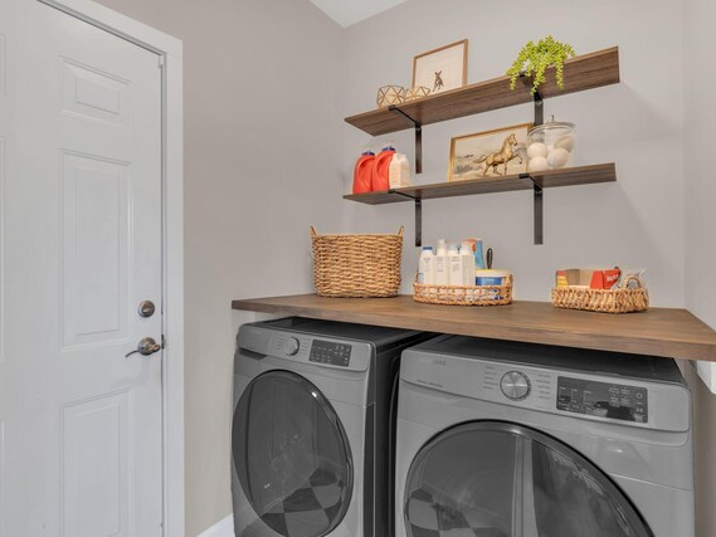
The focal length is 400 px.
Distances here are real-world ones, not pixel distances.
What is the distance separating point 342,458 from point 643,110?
172 centimetres

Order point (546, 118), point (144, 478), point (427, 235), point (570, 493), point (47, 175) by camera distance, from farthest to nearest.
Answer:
point (427, 235) → point (546, 118) → point (144, 478) → point (47, 175) → point (570, 493)

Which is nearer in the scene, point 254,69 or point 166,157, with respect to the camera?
point 166,157

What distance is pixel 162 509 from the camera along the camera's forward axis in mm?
1496

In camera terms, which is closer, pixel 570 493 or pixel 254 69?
pixel 570 493

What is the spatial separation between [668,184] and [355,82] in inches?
64.5

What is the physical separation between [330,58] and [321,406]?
6.31ft

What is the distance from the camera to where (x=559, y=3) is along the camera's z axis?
175cm

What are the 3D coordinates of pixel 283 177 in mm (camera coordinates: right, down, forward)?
(-372, -452, 1992)

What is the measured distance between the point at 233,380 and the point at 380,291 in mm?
758

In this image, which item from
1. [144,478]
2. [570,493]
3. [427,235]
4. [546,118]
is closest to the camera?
[570,493]

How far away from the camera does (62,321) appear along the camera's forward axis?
4.07 ft

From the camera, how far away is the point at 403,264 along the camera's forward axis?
85.8 inches

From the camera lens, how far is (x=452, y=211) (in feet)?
6.62

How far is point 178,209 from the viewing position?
4.96 feet

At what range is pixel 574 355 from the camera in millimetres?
1183

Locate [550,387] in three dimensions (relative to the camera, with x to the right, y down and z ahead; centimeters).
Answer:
(47, 29, 100)

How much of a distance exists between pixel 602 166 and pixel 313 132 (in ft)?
4.54

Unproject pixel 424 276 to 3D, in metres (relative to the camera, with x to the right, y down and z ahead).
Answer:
(0.28, 0.03, 1.70)

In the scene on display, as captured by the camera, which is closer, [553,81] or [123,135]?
[123,135]

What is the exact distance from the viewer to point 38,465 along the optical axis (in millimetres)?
1190

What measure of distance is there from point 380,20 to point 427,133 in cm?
75

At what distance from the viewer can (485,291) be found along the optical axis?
1537mm
